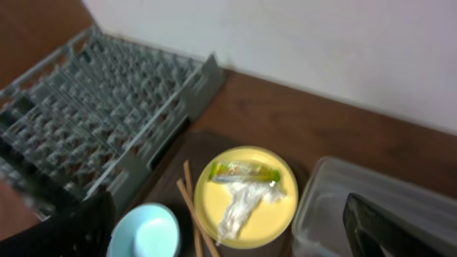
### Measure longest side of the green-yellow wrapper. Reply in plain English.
It's about 0.133m long.

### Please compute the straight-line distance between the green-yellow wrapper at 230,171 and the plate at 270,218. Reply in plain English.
Just about 0.113m.

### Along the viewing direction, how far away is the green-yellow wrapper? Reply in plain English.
About 0.459m from the camera.

